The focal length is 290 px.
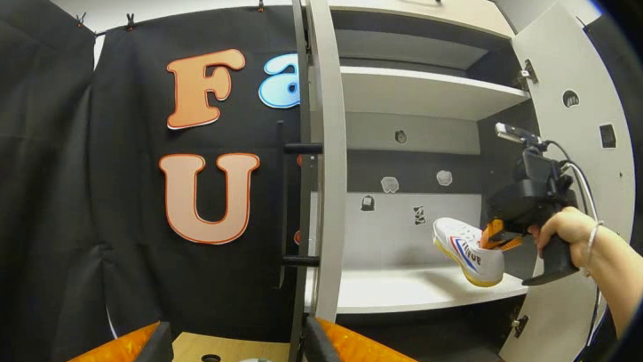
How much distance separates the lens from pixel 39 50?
47.4 cm

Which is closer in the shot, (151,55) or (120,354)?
(120,354)

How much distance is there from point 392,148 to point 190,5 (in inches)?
42.70

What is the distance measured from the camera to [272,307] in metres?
0.808

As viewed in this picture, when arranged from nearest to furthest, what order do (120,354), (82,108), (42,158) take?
(120,354)
(42,158)
(82,108)

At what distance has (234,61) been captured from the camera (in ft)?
2.842

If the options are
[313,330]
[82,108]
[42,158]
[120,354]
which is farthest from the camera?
[82,108]

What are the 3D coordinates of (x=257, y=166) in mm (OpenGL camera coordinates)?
(-188, 49, -831)

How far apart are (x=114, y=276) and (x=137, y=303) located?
139 mm

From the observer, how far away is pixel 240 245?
80.7 cm

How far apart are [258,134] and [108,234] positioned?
0.645 metres

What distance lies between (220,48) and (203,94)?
0.735 feet

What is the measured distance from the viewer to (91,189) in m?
0.755

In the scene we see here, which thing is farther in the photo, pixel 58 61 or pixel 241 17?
pixel 241 17

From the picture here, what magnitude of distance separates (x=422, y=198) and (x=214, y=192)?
0.602 metres

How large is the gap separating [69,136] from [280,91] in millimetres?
741

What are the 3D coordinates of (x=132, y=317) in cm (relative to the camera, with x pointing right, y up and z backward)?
(-61.7, -54.6, -71.5)

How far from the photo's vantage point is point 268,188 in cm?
82.8

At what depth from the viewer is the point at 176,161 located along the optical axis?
31.48 inches

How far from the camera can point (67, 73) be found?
0.639 metres

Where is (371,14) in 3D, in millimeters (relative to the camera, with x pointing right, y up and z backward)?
(139, 398, -515)

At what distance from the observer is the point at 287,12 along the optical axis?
3.078 ft

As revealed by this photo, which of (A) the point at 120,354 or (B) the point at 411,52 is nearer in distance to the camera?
(A) the point at 120,354
